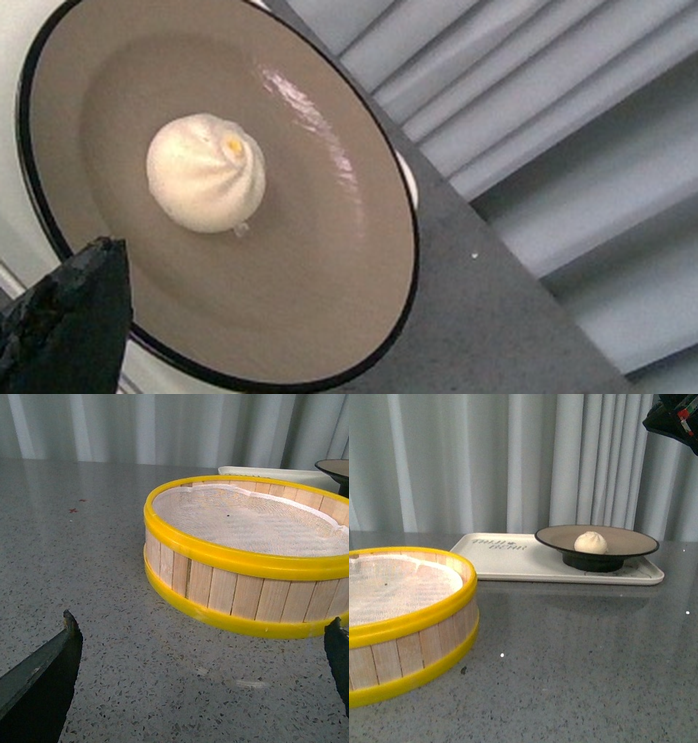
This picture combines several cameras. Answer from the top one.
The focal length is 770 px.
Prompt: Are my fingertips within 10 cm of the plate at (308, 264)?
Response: No

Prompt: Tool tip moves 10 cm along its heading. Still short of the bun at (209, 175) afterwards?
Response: Yes

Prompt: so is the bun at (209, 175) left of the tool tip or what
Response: Yes

